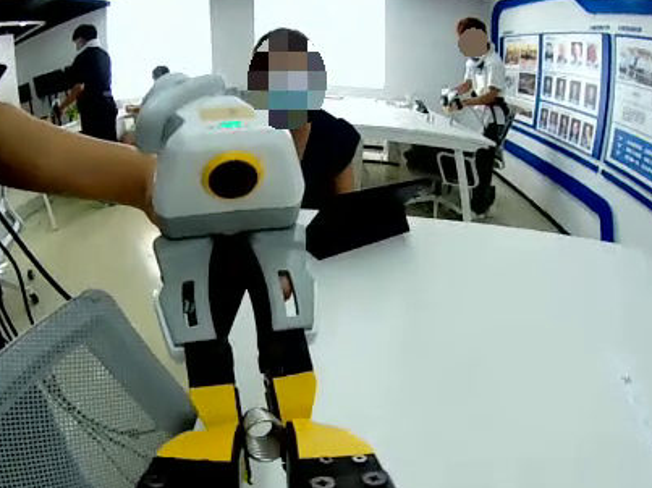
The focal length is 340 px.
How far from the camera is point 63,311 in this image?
20.5cm

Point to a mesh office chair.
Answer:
[52, 430]

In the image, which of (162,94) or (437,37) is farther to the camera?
(437,37)

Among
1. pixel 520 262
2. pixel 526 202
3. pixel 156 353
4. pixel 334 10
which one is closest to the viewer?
pixel 520 262

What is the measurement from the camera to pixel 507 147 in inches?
145.90

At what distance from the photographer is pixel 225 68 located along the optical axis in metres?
4.072

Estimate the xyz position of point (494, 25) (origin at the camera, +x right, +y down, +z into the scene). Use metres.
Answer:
(2.353, -2.858, 3.430)

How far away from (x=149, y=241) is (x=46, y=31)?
5.219 m

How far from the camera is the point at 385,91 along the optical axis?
13.544 ft

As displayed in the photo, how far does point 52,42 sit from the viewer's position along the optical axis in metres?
3.628

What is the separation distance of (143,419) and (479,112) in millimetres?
2744

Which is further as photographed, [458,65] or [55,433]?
[458,65]

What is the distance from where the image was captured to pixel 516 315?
464 mm

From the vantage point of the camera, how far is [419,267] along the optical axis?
1.868ft

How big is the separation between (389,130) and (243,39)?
10.226 feet

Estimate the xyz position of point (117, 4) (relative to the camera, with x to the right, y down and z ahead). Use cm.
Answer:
(-294.4, -381.1, 354.2)

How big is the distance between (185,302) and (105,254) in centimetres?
234.3

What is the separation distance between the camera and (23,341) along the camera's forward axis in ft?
0.551
